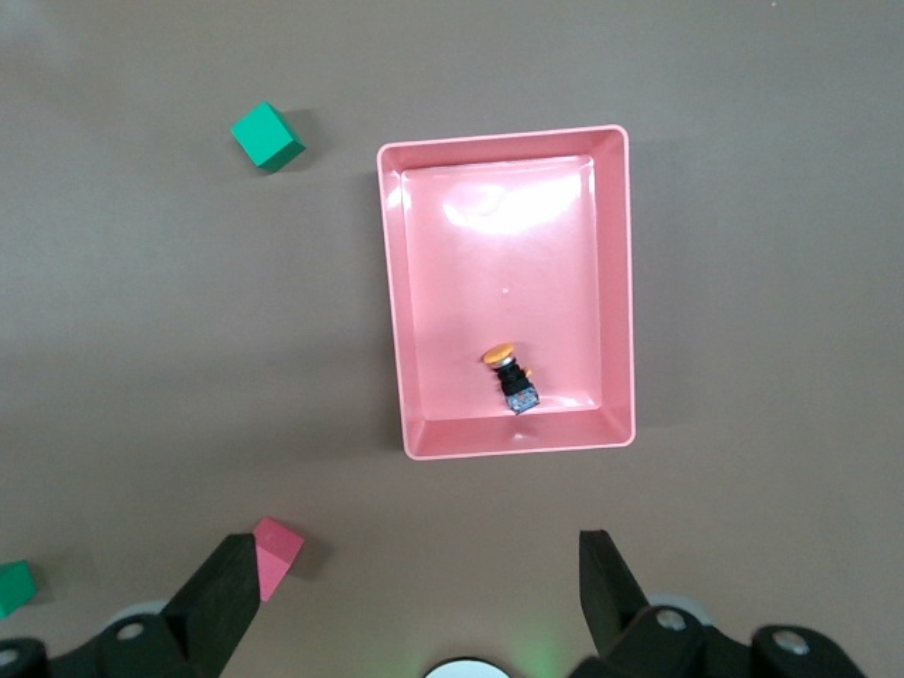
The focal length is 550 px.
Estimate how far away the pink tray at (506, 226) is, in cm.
56.6
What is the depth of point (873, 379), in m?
0.646
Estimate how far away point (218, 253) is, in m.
0.641
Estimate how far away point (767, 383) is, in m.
0.650
